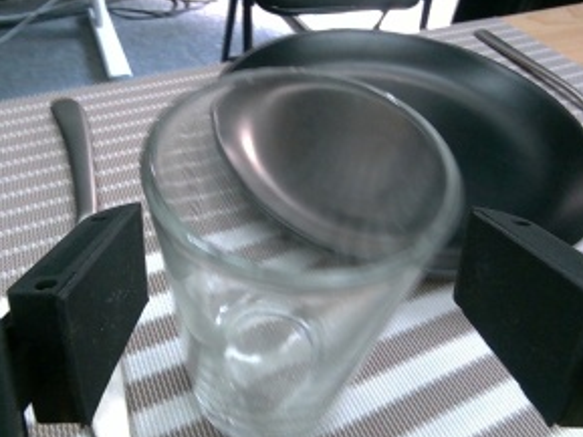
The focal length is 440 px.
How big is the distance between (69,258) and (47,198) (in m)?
0.169

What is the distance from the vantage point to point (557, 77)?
0.338 metres

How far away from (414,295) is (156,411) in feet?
0.393

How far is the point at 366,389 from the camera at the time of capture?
171 millimetres

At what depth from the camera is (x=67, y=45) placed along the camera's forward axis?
1435 millimetres

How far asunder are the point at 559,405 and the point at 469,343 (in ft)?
0.395

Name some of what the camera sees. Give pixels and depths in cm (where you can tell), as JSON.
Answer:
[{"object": "black plate", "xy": [503, 129], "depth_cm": 27.3}, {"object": "striped placemat", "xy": [7, 180], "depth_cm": 22.2}, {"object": "clear drinking glass", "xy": [289, 311]}]

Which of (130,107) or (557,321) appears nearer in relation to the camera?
(557,321)

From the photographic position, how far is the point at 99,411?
150 millimetres

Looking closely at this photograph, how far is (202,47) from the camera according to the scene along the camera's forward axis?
4.932ft

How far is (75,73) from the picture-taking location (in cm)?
133.8

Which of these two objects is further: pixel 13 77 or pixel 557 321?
pixel 13 77

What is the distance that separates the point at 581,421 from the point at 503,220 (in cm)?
3.8

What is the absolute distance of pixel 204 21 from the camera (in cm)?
163.3

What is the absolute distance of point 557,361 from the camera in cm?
7.5

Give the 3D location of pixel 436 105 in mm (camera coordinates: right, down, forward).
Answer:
(92, -72, 286)

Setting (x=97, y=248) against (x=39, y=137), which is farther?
(x=39, y=137)

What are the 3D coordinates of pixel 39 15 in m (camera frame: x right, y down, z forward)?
(-0.921, -0.745, 1.533)
